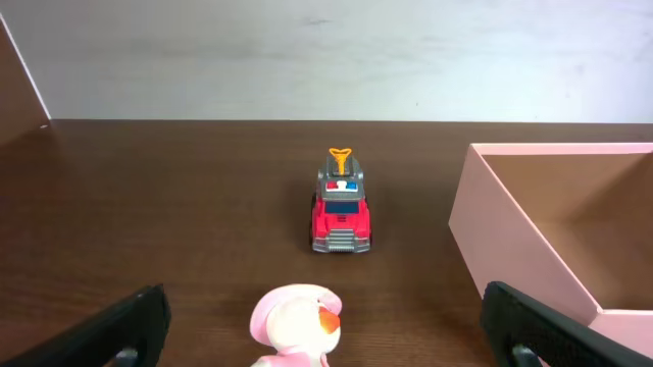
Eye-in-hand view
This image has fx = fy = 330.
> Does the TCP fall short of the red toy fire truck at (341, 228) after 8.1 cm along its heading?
yes
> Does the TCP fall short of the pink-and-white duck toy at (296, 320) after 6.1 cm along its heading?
yes
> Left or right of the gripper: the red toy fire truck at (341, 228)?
right
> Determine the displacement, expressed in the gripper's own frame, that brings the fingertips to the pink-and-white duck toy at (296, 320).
left 2.1 cm, down 11.4 cm and forward 9.4 cm
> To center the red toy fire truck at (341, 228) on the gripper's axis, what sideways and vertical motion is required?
right 1.3 cm and down 10.9 cm
